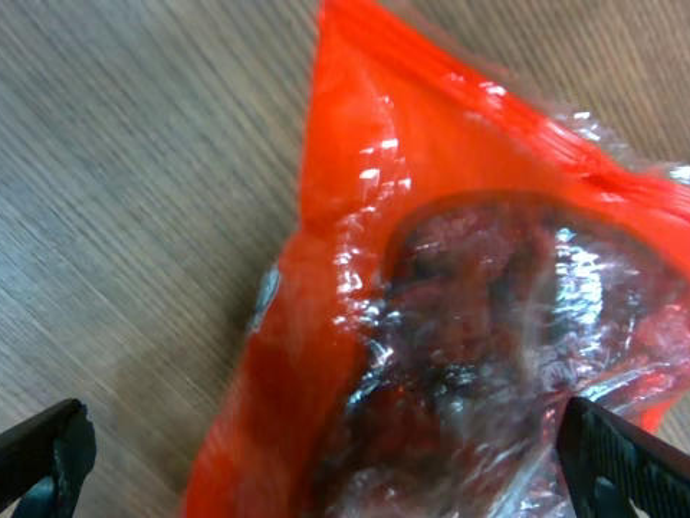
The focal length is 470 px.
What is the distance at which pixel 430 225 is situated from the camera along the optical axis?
0.104 metres

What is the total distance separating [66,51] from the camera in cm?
9.1

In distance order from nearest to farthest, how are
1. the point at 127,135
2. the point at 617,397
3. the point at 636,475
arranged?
1. the point at 636,475
2. the point at 127,135
3. the point at 617,397

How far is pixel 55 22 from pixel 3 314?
0.062 meters

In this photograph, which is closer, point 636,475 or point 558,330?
point 636,475

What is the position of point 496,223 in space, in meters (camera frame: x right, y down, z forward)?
(0.034, -0.008, 0.106)

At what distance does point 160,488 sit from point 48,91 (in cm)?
9.3

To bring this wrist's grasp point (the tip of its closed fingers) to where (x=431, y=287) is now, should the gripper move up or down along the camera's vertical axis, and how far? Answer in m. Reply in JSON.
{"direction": "up", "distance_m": 0.028}

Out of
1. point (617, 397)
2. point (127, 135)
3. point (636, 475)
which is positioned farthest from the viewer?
point (617, 397)

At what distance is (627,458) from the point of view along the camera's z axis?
0.249 ft

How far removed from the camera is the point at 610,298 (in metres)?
0.111

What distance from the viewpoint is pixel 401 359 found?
0.337 ft

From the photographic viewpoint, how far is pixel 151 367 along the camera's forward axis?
0.105m

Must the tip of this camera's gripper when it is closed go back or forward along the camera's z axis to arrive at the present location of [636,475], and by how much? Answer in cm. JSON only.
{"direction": "back", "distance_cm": 2.1}

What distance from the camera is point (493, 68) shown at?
4.15 inches

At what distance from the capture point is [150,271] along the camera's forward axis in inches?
3.99

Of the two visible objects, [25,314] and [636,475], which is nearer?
[636,475]

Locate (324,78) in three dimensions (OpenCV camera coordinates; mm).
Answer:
(-5, -39, 100)

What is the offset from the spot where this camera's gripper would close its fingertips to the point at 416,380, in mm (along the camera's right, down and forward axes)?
(20, -7, 8)

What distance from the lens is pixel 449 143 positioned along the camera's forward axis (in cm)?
10.3

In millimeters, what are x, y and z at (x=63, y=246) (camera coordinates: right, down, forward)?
(-60, -3, 97)

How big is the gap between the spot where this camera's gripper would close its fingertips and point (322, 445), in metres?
0.010

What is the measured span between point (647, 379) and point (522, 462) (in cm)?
3.8

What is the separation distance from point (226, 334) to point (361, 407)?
0.035 meters

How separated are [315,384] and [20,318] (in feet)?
0.217

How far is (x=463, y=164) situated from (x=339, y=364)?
2.03 inches

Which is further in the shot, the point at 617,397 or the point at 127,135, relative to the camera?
the point at 617,397
